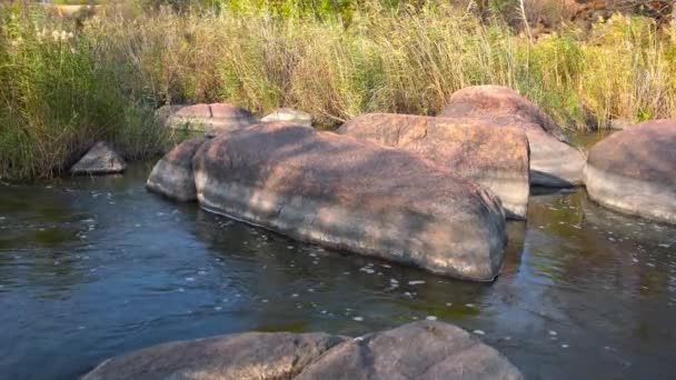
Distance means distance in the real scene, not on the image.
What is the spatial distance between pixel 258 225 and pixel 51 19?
3884 mm

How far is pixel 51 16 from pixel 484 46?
227 inches

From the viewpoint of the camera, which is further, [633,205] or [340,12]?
[340,12]

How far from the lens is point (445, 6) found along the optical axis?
11.3m

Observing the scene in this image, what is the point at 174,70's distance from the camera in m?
13.0

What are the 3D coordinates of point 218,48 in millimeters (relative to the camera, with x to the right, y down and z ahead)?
(-2106, -2498, 13156)

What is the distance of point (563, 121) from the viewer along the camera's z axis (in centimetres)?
1172

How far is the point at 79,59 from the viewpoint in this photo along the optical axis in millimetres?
8008

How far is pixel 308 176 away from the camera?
19.5ft

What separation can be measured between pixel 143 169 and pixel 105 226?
7.61ft

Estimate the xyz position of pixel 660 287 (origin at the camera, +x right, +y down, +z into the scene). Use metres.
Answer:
(2.23, 0.67, 5.16)

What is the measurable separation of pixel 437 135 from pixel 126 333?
4058 mm

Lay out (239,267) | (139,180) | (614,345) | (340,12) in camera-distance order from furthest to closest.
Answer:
(340,12) → (139,180) → (239,267) → (614,345)

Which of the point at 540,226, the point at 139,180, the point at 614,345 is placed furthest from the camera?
the point at 139,180

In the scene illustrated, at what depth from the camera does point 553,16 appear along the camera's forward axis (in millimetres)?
24641

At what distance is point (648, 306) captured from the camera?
480 centimetres

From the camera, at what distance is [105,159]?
8.14 metres

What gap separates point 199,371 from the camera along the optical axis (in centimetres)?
317

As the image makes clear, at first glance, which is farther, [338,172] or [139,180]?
[139,180]

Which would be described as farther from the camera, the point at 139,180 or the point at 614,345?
the point at 139,180

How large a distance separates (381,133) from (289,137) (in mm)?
1239

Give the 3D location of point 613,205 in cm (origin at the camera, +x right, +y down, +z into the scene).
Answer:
(266, 15, 723)

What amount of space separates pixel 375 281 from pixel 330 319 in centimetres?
70
